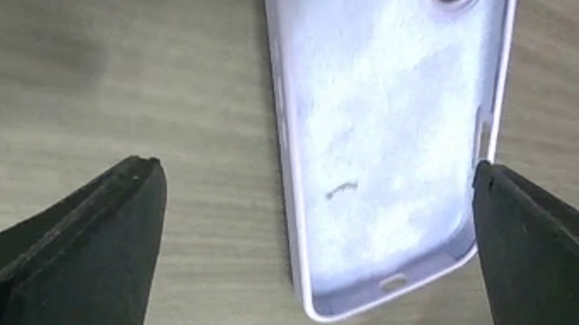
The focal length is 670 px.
**State whether the phone case at (389,72) appears left or right of the gripper.**
right

**Need depth of the phone case at (389,72) from the camera.**
8.0 inches

